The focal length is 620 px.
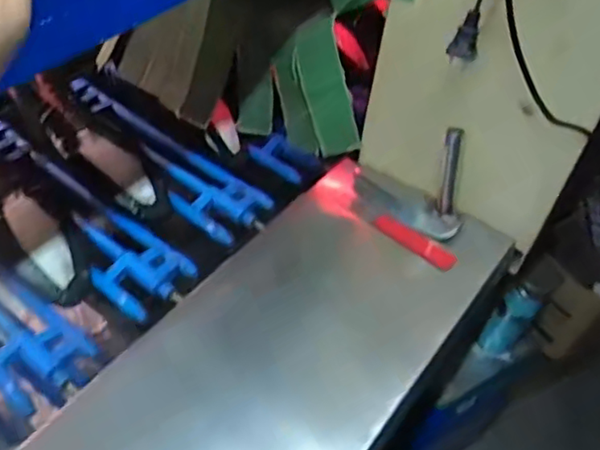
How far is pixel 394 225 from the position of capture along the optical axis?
74.2 cm

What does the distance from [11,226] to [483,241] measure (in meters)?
0.557

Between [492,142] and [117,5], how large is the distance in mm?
488

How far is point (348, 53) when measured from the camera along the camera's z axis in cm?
108.5

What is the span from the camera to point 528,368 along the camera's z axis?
1.340m

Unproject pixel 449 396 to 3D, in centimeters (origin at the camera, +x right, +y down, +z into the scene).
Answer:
(24.9, 28.6, 106.0)

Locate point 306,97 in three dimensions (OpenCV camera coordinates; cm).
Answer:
(0.8, -15.0, 72.5)

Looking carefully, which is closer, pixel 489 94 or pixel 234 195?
pixel 489 94

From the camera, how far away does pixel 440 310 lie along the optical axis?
86.4 centimetres

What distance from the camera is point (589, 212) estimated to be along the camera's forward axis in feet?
5.168

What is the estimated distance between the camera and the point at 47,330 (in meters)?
0.653

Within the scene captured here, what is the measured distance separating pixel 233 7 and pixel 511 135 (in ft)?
1.213

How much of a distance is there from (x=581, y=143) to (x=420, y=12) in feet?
0.706

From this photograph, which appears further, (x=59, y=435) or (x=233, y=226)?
(x=233, y=226)

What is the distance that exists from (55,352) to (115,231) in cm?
19.7

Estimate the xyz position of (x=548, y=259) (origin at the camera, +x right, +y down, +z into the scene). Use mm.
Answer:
(461, 63, 1175)

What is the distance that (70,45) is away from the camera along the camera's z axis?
32.5 cm

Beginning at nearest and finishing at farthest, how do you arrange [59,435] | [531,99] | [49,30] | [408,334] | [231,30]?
[49,30] < [531,99] < [59,435] < [231,30] < [408,334]

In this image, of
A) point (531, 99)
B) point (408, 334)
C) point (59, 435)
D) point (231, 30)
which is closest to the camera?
point (531, 99)

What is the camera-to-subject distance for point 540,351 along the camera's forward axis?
1.304 metres

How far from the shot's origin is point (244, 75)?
0.819 meters

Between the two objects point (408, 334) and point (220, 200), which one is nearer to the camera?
point (220, 200)

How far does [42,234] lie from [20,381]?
0.525 ft
